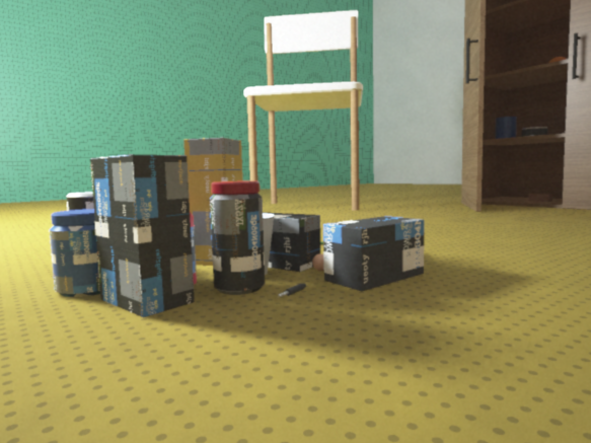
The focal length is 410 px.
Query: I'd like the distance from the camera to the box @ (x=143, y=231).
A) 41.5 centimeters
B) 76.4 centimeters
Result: A
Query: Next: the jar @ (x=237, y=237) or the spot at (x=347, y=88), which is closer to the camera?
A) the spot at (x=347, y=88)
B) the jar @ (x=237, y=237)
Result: B
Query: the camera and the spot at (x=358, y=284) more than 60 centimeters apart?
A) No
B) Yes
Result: A
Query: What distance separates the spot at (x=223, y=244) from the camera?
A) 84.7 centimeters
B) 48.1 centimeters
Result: B
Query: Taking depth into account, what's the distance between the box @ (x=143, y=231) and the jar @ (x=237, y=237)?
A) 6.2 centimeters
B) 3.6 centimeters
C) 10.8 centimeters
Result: C
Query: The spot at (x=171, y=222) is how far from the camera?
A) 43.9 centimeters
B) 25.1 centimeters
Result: A
